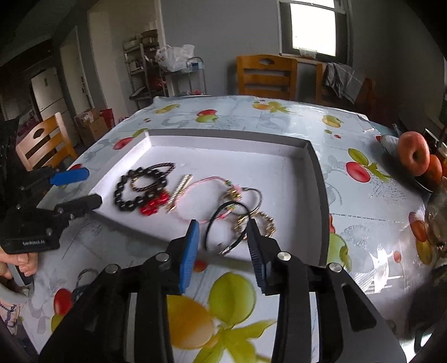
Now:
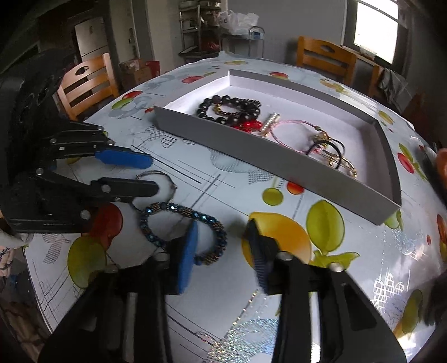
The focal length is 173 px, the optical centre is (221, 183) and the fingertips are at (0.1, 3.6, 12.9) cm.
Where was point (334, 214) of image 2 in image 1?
[242, 285]
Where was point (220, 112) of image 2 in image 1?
[134, 188]
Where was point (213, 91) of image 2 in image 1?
[133, 161]
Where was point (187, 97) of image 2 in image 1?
[108, 175]
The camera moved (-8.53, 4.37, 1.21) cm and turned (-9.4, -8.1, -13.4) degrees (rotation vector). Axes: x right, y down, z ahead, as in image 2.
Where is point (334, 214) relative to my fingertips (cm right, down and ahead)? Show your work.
In image 1: (242, 285)
Lens distortion: too large to triangulate
Depth by eye ≈ 13.2 cm
Right of the camera ≈ 10.4 cm
Down from the camera ≈ 2.9 cm
Offset = (right, down, depth) − fingertips = (10.4, 2.9, 13.2) − (0.1, 3.6, 12.9) = (10.3, -0.7, 0.3) cm
Between the fingers? no
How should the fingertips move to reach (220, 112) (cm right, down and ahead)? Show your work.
In image 1: (134, 188)
Lens distortion: too large to triangulate
Depth by eye ≈ 22.7 cm
Right of the camera ≈ -0.1 cm
Down from the camera ≈ -10.0 cm
Offset = (right, down, depth) − fingertips = (-0.1, -10.0, 22.7) − (0.1, 3.6, 12.9) = (-0.2, -13.6, 9.8) cm
Between the fingers? no
